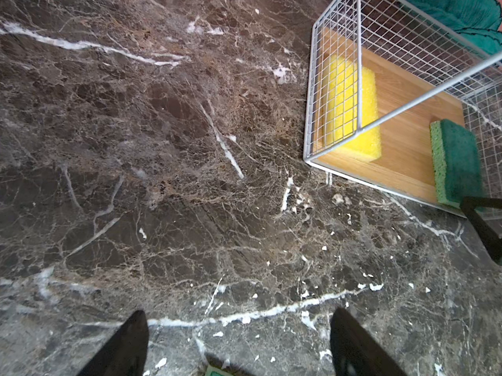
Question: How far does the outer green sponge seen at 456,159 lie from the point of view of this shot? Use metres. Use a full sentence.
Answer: The camera is separated from the outer green sponge seen at 456,159 by 0.365 meters.

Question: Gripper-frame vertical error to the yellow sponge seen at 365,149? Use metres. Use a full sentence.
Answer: In the tool frame, the vertical correction needed to align with the yellow sponge seen at 365,149 is 0.026 meters down.

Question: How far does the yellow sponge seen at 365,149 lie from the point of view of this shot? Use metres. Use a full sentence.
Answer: The camera is separated from the yellow sponge seen at 365,149 by 0.307 meters.

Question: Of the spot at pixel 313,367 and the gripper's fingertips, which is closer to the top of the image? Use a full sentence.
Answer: The gripper's fingertips are nearer the top of the image than the spot at pixel 313,367.

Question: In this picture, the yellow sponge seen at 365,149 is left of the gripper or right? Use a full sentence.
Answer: Relative to the end effector, the yellow sponge seen at 365,149 falls on the right.

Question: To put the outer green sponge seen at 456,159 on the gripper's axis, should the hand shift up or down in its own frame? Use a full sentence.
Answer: In the end effector's frame, pointing straight at the outer green sponge seen at 456,159 requires the gripper to move down.

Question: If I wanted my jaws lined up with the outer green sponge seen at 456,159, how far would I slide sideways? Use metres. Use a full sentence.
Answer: Measured left/right from the fingertips, the outer green sponge seen at 456,159 sits 0.304 meters right.

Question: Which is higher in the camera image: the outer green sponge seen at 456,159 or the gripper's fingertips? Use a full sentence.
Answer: The outer green sponge seen at 456,159 is higher in the camera image.

